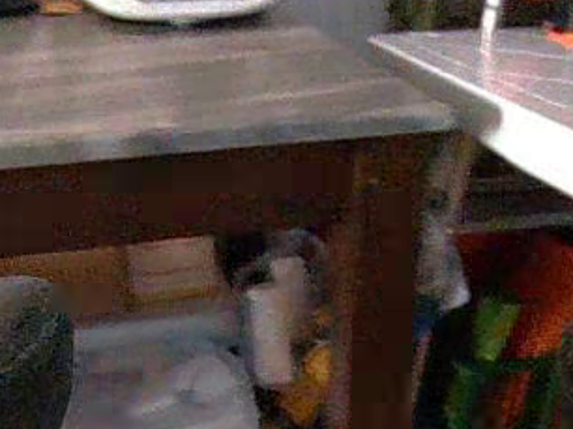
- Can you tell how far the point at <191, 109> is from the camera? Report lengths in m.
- Approximately 0.58 metres.
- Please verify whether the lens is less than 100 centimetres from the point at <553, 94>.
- Yep.
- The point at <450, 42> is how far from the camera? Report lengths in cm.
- I'd say 85 centimetres.
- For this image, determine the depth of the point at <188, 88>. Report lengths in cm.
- Maybe 64 centimetres.
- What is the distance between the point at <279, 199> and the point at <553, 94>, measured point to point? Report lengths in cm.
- My estimate is 24 centimetres.
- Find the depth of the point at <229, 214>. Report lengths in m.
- Roughly 0.58 metres.
